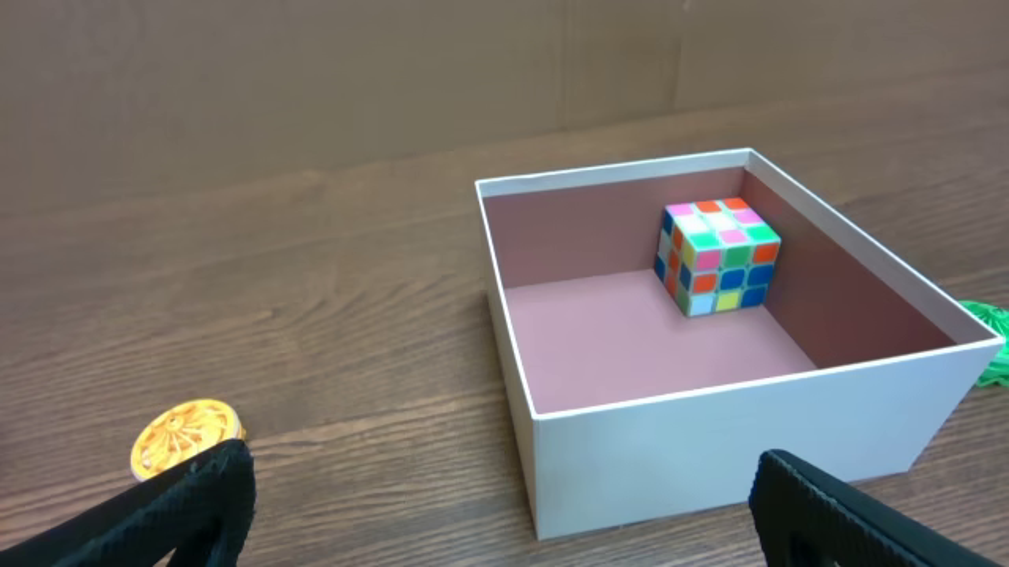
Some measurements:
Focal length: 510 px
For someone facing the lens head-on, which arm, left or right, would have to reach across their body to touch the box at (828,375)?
Right
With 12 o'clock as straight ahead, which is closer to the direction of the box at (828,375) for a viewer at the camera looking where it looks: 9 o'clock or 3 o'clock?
3 o'clock
